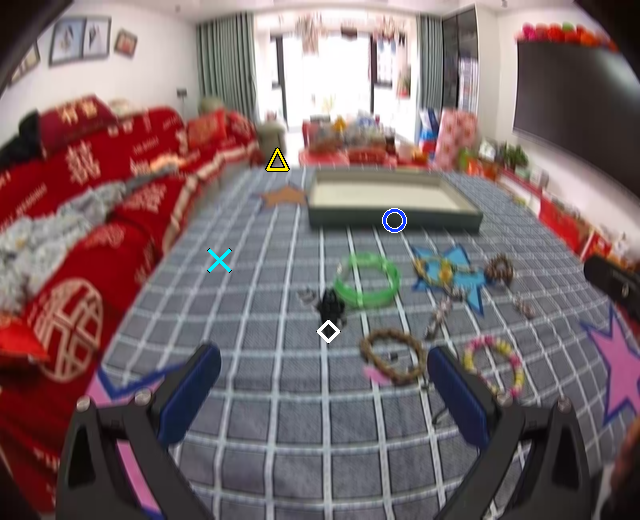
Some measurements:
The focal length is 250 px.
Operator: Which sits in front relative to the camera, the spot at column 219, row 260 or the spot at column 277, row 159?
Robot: The spot at column 219, row 260.
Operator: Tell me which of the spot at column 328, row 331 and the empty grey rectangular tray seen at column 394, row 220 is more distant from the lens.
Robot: The empty grey rectangular tray seen at column 394, row 220.
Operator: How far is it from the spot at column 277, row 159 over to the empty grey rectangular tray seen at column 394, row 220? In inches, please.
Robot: 101.9 in.
